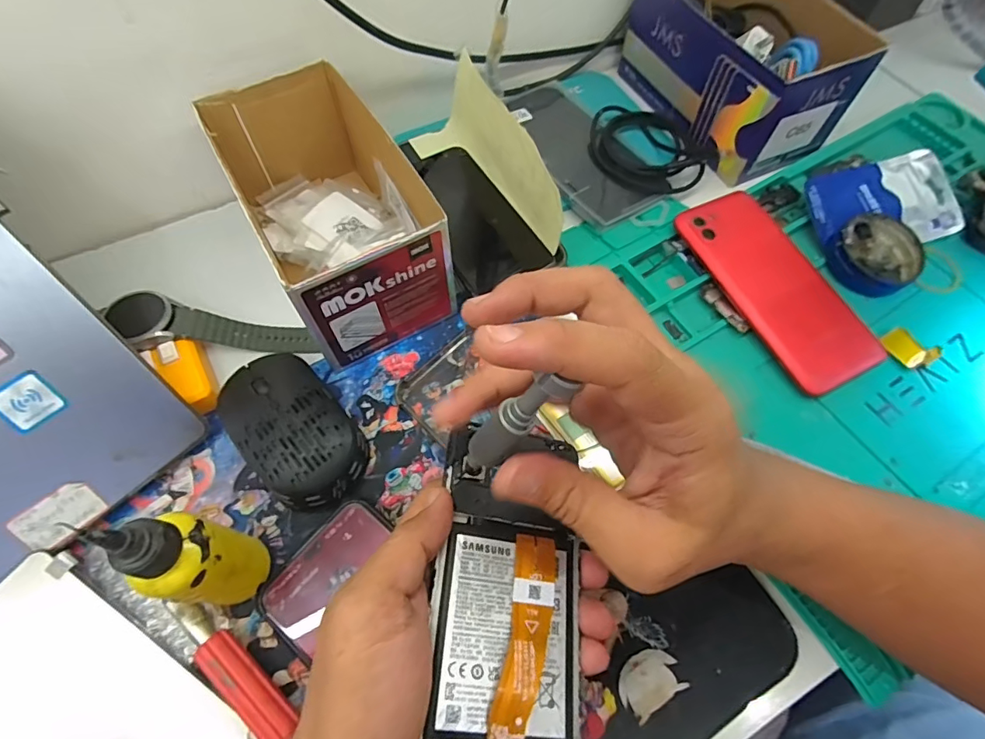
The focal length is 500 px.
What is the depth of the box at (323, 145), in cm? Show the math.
Opposite edges: (275, 76), (411, 335)
Actual size ≈ 19.9 cm
Size in the image = √((411 - 275)² + (335 - 76)²) = 293 px
Depth = focal length · actual size / size in the image = 500 · 19.9 / 293 = 34.0 cm
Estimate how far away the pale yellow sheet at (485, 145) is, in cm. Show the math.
Opposite edges: (408, 141), (557, 250)
Actual size ≈ 13.4 cm
Size in the image = √((557 - 408)² + (250 - 141)²) = 185 px
Depth = focal length · actual size / size in the image = 500 · 13.4 / 185 = 36.2 cm
